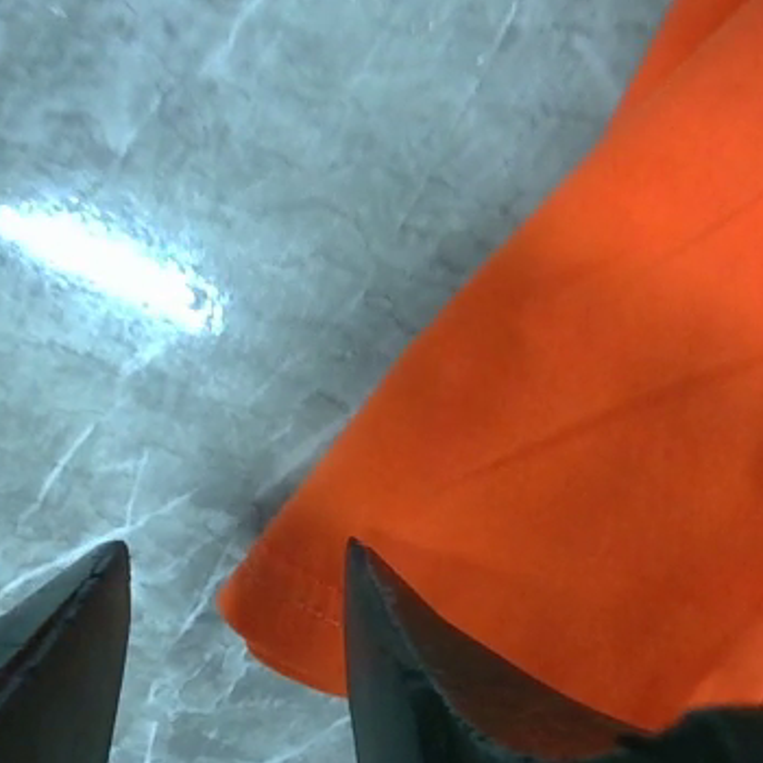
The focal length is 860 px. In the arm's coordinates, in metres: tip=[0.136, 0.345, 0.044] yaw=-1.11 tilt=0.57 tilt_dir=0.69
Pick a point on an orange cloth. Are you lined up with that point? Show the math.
Orange cloth: pixel (650, 465)
Where the gripper would land: (264, 501)
Error right in the image ≈ 0.074 m
Error up in the image ≈ 0.014 m
Image right, in the arm's axes = (cos(yaw), sin(yaw)) = (cos(-1.11), sin(-1.11)) = (0.445, -0.896)
Image up, in the arm's axes = (-sin(yaw), cos(yaw)) = (0.896, 0.445)
Move = error right × image right + error up × image up = 0.074 × (0.445, -0.896) + 0.014 × (0.896, 0.445) = (0.045, -0.060) m
New position = tip + move = (0.136, 0.345) + (0.045, -0.060) = (0.181, 0.285) m
Distance to move = √(0.045² + (-0.060)²) = 0.075 m
Lined up (within 0.02 m)? 0.075 ≥ 0.02, so no
